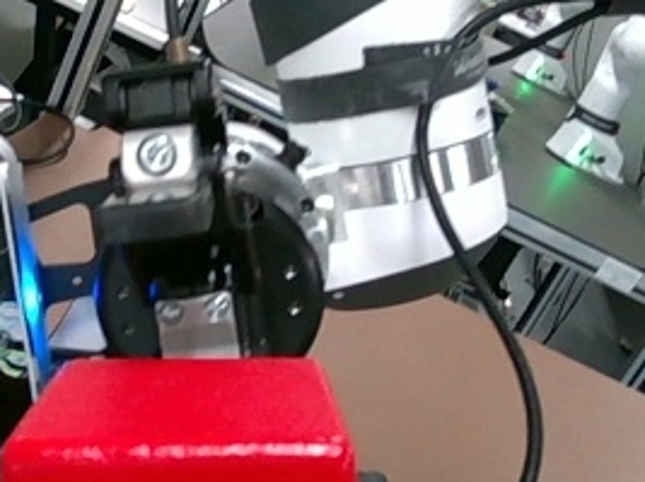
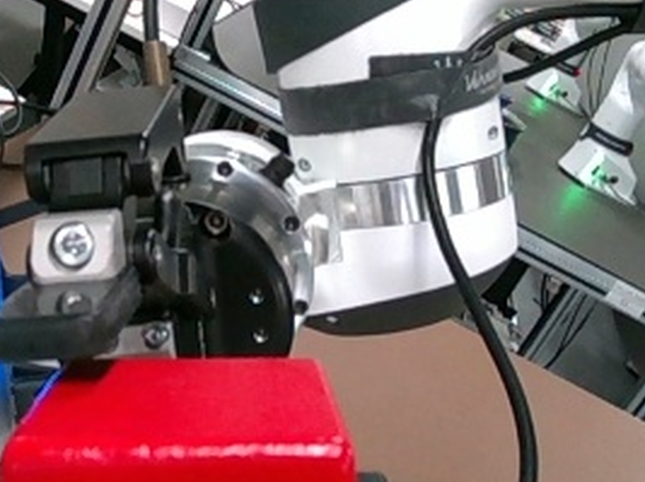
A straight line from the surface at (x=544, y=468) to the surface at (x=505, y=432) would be 2.4 inches long.
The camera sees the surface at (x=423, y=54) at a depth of 13.9 inches.
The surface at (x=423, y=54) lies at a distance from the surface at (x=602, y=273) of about 70.7 inches.
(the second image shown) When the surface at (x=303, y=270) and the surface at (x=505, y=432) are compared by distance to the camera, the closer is the surface at (x=303, y=270).
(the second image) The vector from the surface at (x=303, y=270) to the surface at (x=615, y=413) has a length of 43.8 inches.
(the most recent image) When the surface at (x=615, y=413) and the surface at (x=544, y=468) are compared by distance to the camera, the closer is the surface at (x=544, y=468).
